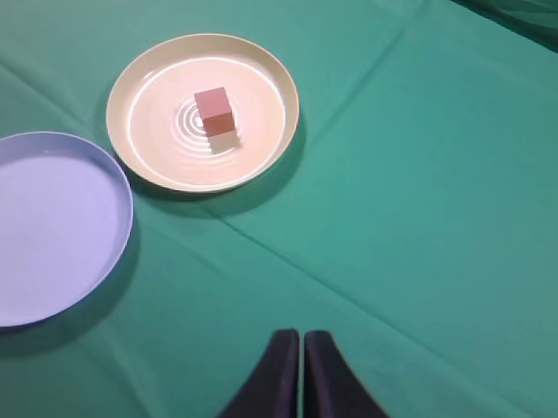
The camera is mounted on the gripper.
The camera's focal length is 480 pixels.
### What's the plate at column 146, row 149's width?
19.5 cm, roughly.

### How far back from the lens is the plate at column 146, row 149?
49.4 cm from the camera.

